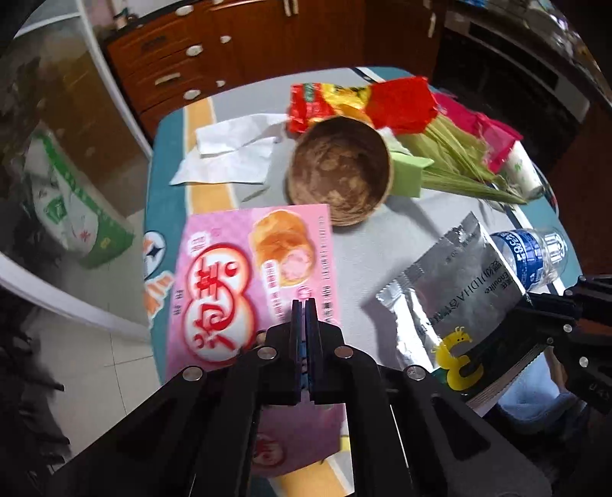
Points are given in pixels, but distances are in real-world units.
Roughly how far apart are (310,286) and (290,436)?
9.3 centimetres

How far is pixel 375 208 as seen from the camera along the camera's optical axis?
194 mm

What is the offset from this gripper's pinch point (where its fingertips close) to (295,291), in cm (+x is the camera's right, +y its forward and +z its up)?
(-0.2, 1.3, 0.9)

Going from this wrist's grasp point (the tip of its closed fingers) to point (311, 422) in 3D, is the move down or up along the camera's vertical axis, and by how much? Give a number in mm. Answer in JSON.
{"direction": "down", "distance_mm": 59}

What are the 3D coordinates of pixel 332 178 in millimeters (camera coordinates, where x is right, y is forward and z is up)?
(33, 229, 71)

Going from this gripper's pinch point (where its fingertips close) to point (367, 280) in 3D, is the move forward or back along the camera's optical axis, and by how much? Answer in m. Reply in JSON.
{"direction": "forward", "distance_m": 0.063}

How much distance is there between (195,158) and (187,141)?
0.063 meters

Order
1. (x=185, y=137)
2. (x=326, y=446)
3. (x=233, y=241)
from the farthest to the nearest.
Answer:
(x=185, y=137)
(x=233, y=241)
(x=326, y=446)

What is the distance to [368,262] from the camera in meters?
0.201

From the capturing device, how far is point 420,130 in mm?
222

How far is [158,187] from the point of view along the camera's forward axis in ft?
0.865

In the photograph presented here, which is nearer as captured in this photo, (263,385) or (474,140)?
(263,385)

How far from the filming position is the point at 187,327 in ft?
0.446

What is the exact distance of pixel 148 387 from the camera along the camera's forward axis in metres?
0.561

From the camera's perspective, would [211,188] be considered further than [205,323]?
Yes

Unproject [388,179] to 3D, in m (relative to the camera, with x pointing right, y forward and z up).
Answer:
(0.076, 0.185, 0.059)

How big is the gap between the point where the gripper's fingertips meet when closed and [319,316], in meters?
0.014

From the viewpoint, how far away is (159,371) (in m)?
0.163

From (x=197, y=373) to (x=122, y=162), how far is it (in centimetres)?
129.9

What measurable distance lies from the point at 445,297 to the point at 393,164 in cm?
12.3

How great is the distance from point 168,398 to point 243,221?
0.136 m

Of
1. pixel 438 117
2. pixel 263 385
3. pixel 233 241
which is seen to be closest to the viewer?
pixel 263 385

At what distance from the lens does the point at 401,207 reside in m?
0.225

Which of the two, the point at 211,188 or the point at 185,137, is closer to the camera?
the point at 211,188

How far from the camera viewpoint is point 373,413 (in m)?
0.048

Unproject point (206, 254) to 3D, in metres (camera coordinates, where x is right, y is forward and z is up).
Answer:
(-0.066, 0.159, -0.004)

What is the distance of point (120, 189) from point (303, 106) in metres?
1.140
